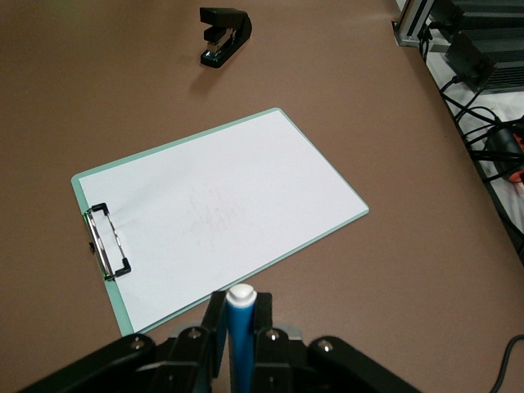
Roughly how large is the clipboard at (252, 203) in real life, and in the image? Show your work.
Actual span ≈ 30.8 cm
Edges: (97, 257), (339, 174)
Span in pixels = sqrt((339 - 97)^2 + (257 - 174)^2) = 256 px
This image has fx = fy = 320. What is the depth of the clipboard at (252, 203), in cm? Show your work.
Distance from the camera = focal length * actual span / span in pixels = 320 * 30.8 / 256 = 38.5 cm
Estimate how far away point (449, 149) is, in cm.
48.1
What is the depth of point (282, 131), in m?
0.469
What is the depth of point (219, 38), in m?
0.535
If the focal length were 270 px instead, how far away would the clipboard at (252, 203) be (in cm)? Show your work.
Distance from the camera = focal length * actual span / span in pixels = 270 * 30.8 / 256 = 32.5 cm
